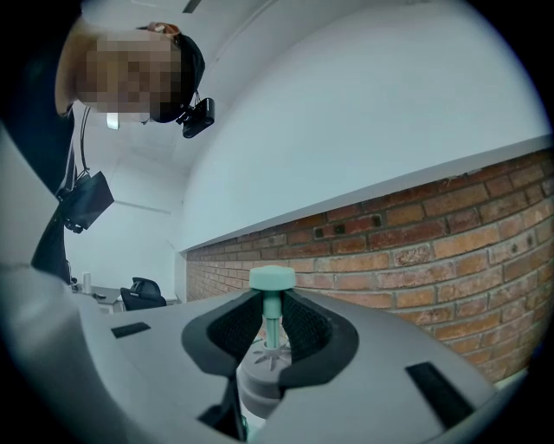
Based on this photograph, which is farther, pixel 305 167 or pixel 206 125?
pixel 305 167

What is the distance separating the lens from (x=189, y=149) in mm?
1937

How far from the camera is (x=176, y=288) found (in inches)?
69.88

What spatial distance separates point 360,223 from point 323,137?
284mm

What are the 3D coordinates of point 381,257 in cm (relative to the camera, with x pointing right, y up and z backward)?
(30.7, -9.3, -30.4)

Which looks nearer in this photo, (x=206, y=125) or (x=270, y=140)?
(x=206, y=125)

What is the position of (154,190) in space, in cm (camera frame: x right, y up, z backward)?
(-223.0, 65.6, -191.8)

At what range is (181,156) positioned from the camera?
2.06m

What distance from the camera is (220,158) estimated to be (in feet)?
3.24

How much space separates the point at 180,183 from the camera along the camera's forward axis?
2306 mm

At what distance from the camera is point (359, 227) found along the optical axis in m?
0.36

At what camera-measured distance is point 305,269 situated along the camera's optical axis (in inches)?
18.67

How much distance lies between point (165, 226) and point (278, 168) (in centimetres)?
249.9

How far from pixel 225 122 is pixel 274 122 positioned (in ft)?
3.57

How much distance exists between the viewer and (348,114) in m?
0.28

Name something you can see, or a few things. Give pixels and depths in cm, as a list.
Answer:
- mint knob (273,278): 9.8 cm

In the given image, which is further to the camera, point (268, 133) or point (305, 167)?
point (268, 133)

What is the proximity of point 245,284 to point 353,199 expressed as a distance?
68.6 centimetres
